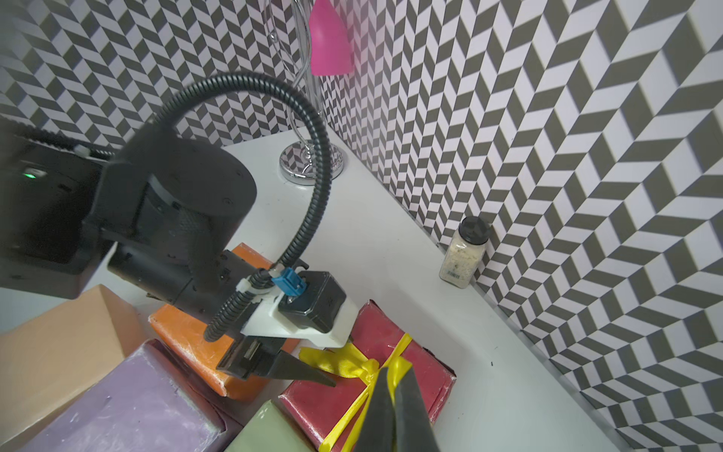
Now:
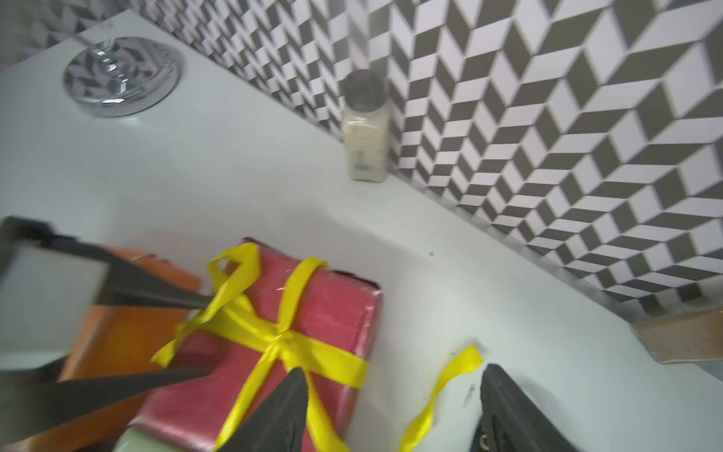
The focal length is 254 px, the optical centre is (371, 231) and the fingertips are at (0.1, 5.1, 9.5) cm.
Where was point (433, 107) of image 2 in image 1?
[520, 254]
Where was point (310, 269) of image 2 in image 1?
[409, 340]
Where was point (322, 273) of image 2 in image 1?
[416, 346]
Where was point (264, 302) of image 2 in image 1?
[374, 350]
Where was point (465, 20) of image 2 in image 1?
[560, 218]
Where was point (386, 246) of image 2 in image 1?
[455, 342]
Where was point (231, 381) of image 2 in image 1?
[343, 397]
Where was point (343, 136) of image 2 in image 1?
[445, 248]
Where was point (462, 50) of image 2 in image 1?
[553, 233]
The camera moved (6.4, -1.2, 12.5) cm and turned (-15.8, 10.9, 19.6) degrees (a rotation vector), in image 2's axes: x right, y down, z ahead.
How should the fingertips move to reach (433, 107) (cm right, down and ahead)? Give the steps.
Same point in image 1: (520, 254)
Lens distortion: small, but non-square pixels can throw off triangulation
Estimated depth: about 28.1 cm
Right of the camera: about 6.8 cm
Down from the camera: about -12.9 cm
From the fingertips = (right, down, depth) - fingertips = (6.8, -12.9, 28.1) - (0.1, 5.1, 9.5) = (6.7, -18.0, 18.6) cm
Between the fingers? no
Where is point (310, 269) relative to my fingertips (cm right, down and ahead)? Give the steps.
Same point in image 1: (409, 340)
Lens distortion: small
Without the rotation = (409, 340) rotated by (15.8, -10.9, -19.6) degrees = (380, 255)
Parallax in x = 380 - 310 = 70 px
Pixels from centre = 380 - 371 = 9 px
Depth = (focal length * move right - pixels from centre * move ahead) / parallax = (254 * 6.4 - 9 * 12.5) / 70 = (1625.6 - 112.5) / 70 = 1513.1 / 70 = 21.6 cm
Right of the camera: about -5.2 cm
Down from the camera: about 3.0 cm
From the fingertips = (right, down, depth) - fingertips = (-5.2, 3.0, 21.6) - (0.1, 5.1, 9.5) = (-5.3, -2.1, 12.1) cm
Between the fingers? no
